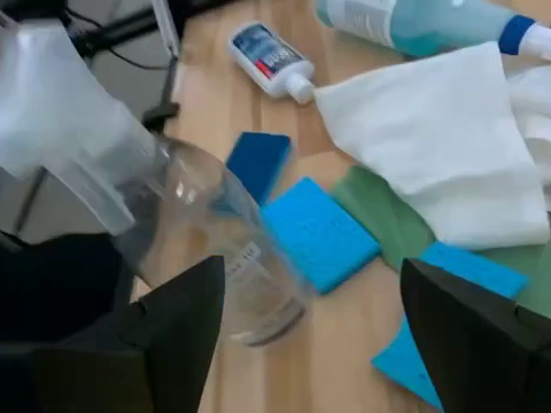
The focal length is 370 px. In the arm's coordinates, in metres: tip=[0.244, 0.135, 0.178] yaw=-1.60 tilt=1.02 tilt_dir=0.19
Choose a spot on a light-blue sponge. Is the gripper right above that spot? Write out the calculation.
Light-blue sponge: at (326, 242)
Going straight down, the gripper lands at: (387, 390)
Error right in the picture ≈ -0.031 m
Error up in the picture ≈ 0.113 m
Picture right, in the arm's axes = (cos(yaw), sin(yaw)) = (cos(-1.60), sin(-1.60)) = (-0.029, -1.000)
Picture up, in the arm's axes = (-sin(yaw), cos(yaw)) = (1.000, -0.029)
Move = error right * picture right + error up * picture up = -0.031 * (-0.029, -1.000) + 0.113 * (1.000, -0.029) = (0.114, 0.028) m
Goal = tip + move = (0.244, 0.135) + (0.114, 0.028) = (0.358, 0.163) m
Distance to move = sqrt(0.114^2 + 0.028^2) = 0.117 m
Lined up (within 0.02 m)? 0.117 >= 0.02, so no
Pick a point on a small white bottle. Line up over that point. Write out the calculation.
Small white bottle: at (280, 69)
Going straight down, the gripper lands at: (387, 390)
Error right in the picture ≈ -0.065 m
Error up in the picture ≈ 0.349 m
Picture right, in the arm's axes = (cos(yaw), sin(yaw)) = (cos(-1.60), sin(-1.60)) = (-0.029, -1.000)
Picture up, in the arm's axes = (-sin(yaw), cos(yaw)) = (1.000, -0.029)
Move = error right * picture right + error up * picture up = -0.065 * (-0.029, -1.000) + 0.349 * (1.000, -0.029) = (0.351, 0.055) m
Goal = tip + move = (0.244, 0.135) + (0.351, 0.055) = (0.595, 0.190) m
Distance to move = sqrt(0.351^2 + 0.055^2) = 0.355 m
Lined up to begin with (within 0.02 m)? 0.355 >= 0.02, so no
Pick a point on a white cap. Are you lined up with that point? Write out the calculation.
White cap: at (300, 87)
Going straight down, the gripper lands at: (387, 390)
Error right in the picture ≈ -0.045 m
Error up in the picture ≈ 0.317 m
Picture right, in the arm's axes = (cos(yaw), sin(yaw)) = (cos(-1.60), sin(-1.60)) = (-0.029, -1.000)
Picture up, in the arm's axes = (-sin(yaw), cos(yaw)) = (1.000, -0.029)
Move = error right * picture right + error up * picture up = -0.045 * (-0.029, -1.000) + 0.317 * (1.000, -0.029) = (0.318, 0.036) m
Goal = tip + move = (0.244, 0.135) + (0.318, 0.036) = (0.562, 0.171) m
Distance to move = sqrt(0.318^2 + 0.036^2) = 0.320 m
Lined up (within 0.02 m)? 0.320 >= 0.02, so no
